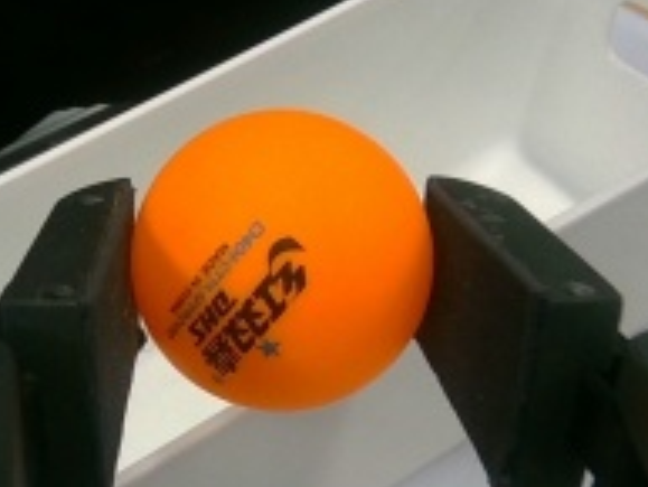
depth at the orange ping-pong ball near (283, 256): 0.089 m
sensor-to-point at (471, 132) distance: 0.278 m
